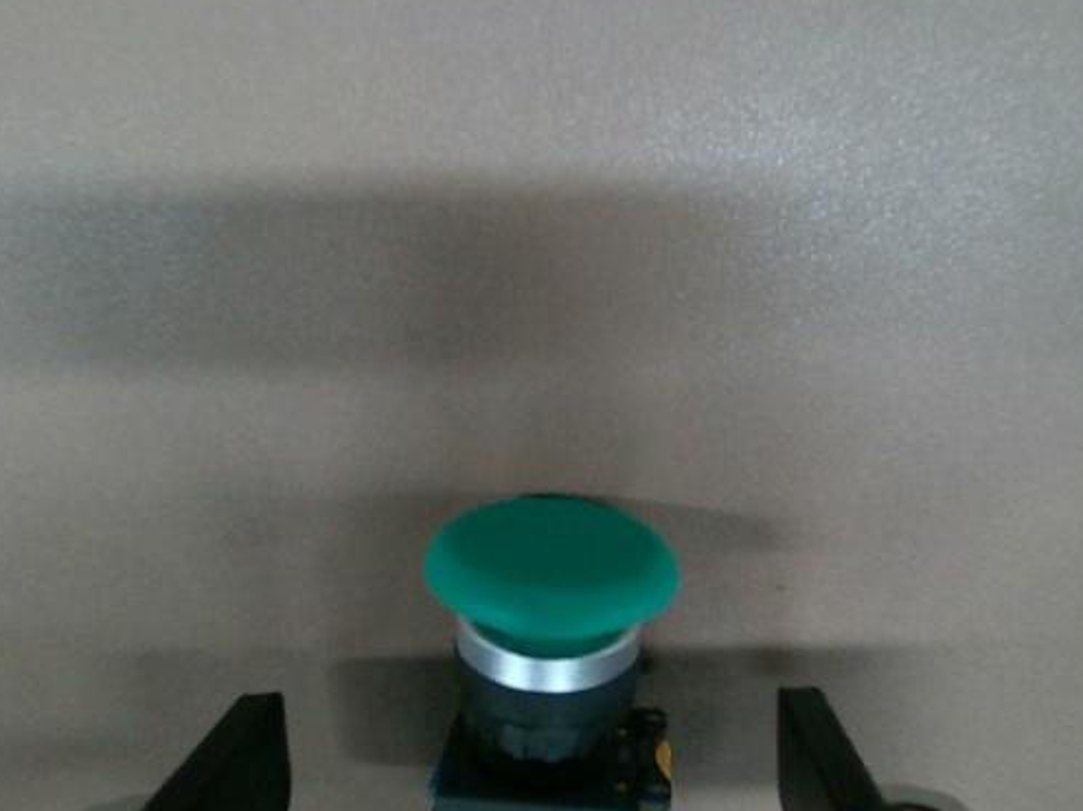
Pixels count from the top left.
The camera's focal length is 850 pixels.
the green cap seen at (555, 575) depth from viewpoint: 125 millimetres
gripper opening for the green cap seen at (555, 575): 38 millimetres
